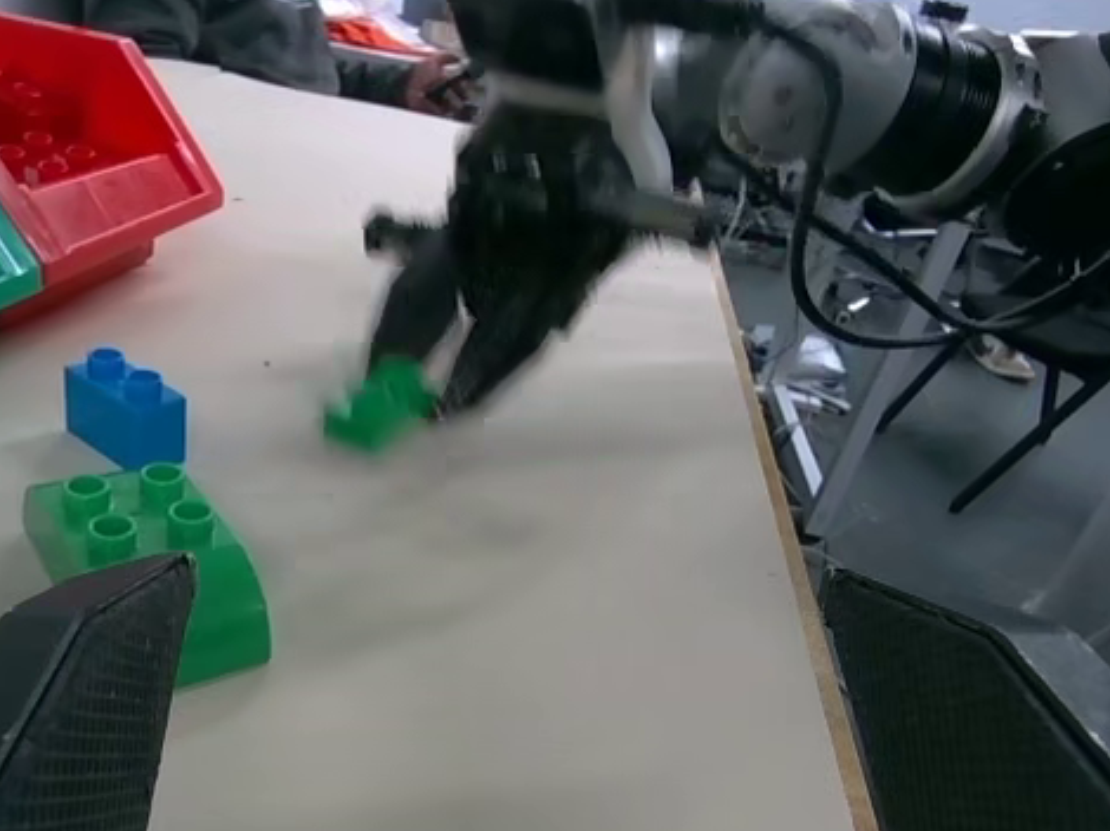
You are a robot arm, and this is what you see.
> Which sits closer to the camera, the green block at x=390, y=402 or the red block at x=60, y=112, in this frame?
green block
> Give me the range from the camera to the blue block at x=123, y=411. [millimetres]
236
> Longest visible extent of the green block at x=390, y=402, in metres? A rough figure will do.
0.03
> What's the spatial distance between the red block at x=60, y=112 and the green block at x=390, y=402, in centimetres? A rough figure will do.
22
